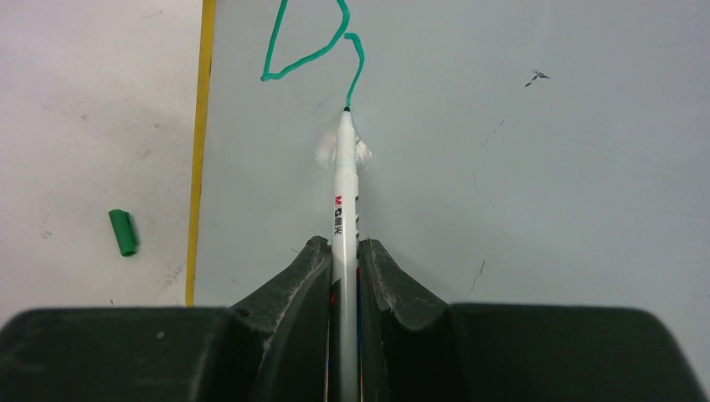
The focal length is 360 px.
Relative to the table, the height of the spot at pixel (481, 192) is sixteen centimetres.
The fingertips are sixteen centimetres off the table.
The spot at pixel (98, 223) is zero centimetres above the table.
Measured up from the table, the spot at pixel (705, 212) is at nineteen centimetres.
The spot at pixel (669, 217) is eighteen centimetres above the table.
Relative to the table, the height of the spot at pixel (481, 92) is nineteen centimetres.
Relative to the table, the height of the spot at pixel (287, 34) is nineteen centimetres.
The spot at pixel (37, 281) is zero centimetres above the table.
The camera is thirty centimetres above the table.
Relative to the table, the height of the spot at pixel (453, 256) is fourteen centimetres.
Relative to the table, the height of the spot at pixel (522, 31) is twenty-one centimetres.
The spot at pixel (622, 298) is fifteen centimetres above the table.
